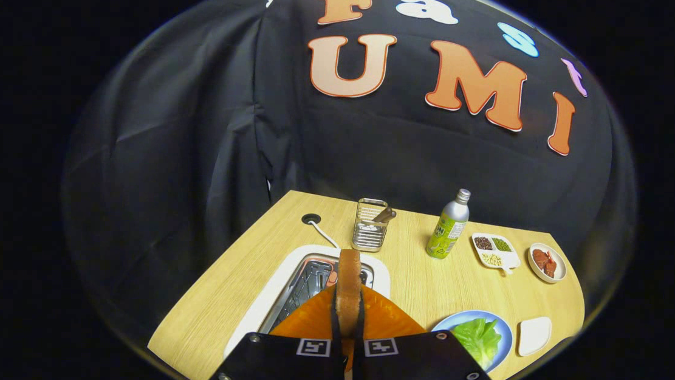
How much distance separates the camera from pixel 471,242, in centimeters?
46.9 cm

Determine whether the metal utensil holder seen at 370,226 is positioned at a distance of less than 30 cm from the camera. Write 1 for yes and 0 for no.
0

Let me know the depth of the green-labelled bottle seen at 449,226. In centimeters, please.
37.5 cm

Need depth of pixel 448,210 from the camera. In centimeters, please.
37.9 cm

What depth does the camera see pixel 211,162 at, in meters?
0.624 m

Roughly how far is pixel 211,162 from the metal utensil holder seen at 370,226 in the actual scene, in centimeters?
61.1 cm

